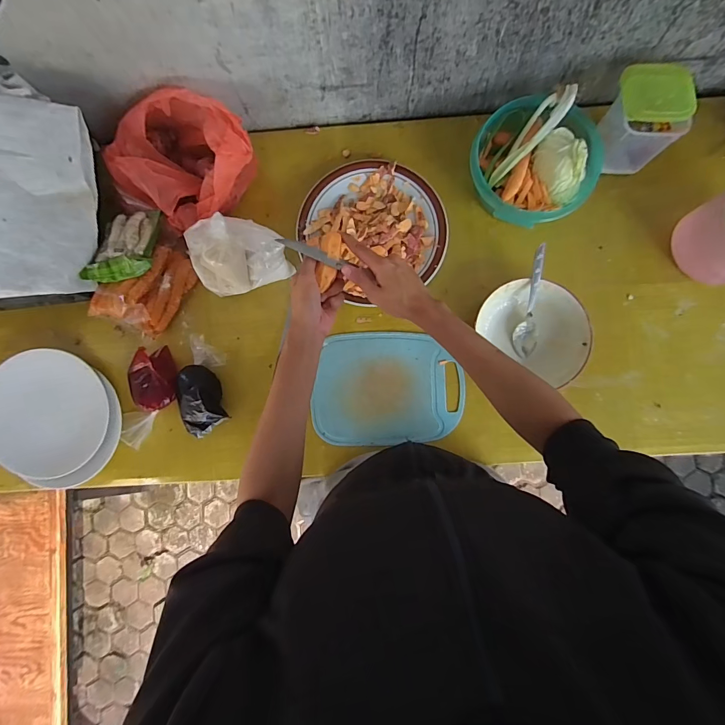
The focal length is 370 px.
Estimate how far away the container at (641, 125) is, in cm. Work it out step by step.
Opposite edges: (632, 64), (632, 174)
Real span ≈ 17.6 cm
Span in pixels = 174 − 64 = 110 px
Depth = focal length × real span ÷ span in pixels = 370 × 17.6 ÷ 110 = 59.2 cm
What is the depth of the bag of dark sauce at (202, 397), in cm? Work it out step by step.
Opposite edges: (192, 364), (208, 433)
Real span ≈ 11.4 cm
Span in pixels = √((208 − 192)² + (433 − 364)²) = 71 px
Depth = focal length × real span ÷ span in pixels = 370 × 11.4 ÷ 71 = 59.4 cm
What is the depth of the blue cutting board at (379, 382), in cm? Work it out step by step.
Opposite edges: (312, 391), (466, 391)
Real span ≈ 25.2 cm
Span in pixels = 466 − 312 = 154 px
Depth = focal length × real span ÷ span in pixels = 370 × 25.2 ÷ 154 = 60.5 cm
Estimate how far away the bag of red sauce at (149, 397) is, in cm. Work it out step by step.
Opposite edges: (144, 347), (133, 449)
Real span ≈ 16.4 cm
Span in pixels = √((144 − 133)² + (449 − 347)²) = 103 px
Depth = focal length × real span ÷ span in pixels = 370 × 16.4 ÷ 103 = 58.9 cm
